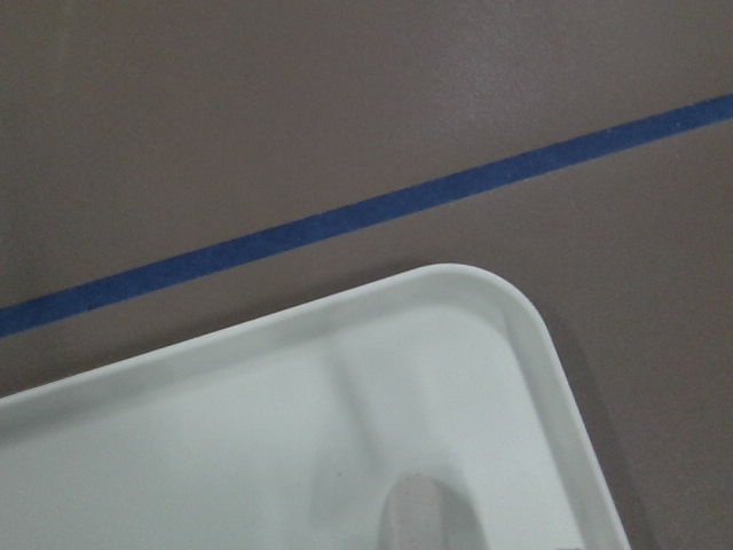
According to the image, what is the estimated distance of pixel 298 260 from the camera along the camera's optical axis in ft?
0.619

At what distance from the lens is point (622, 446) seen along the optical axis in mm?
180

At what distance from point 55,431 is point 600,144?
216 millimetres

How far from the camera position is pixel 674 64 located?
0.687 ft

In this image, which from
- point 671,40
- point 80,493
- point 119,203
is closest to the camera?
point 80,493

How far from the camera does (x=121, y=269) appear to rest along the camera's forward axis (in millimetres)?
186

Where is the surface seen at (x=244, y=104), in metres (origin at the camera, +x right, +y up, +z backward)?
(-0.046, 0.065, -0.199)

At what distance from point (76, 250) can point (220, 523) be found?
0.105 metres

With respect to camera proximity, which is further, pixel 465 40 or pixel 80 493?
pixel 465 40

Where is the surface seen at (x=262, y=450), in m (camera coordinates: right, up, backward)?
(-0.034, -0.056, -0.174)

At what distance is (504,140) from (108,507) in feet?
0.609

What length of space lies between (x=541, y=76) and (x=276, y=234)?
0.119 metres

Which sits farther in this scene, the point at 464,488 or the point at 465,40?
the point at 465,40

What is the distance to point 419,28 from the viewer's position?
208mm

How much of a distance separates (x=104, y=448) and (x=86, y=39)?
15.1 centimetres

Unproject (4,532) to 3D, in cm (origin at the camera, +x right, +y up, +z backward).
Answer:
(-11.4, -8.0, -16.6)

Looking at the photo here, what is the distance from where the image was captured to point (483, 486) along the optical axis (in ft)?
0.573

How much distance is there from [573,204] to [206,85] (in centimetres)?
14.4

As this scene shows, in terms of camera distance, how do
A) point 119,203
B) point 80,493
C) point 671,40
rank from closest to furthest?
point 80,493
point 119,203
point 671,40

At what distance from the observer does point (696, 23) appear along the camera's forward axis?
213mm

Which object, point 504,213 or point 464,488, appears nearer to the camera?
point 464,488

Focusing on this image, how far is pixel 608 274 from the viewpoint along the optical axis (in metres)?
0.192

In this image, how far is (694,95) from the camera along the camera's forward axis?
0.679 ft
